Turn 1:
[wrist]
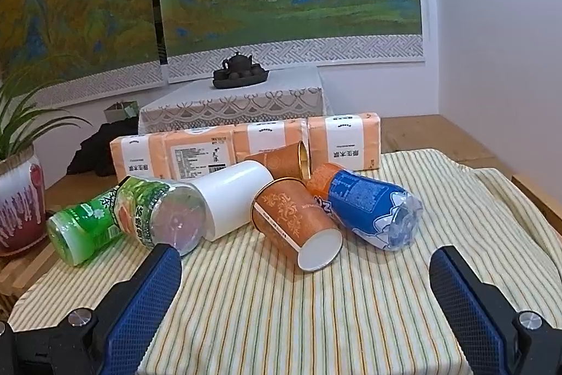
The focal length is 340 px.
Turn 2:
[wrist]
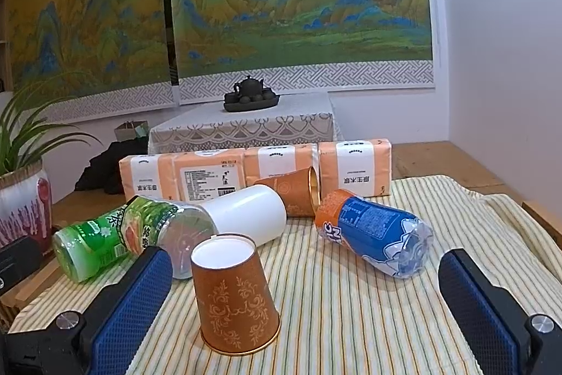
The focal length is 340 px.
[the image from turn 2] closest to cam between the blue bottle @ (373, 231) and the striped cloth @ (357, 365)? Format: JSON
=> {"estimate": "striped cloth"}
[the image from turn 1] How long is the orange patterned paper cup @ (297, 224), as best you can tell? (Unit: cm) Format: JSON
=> {"estimate_cm": 10.1}
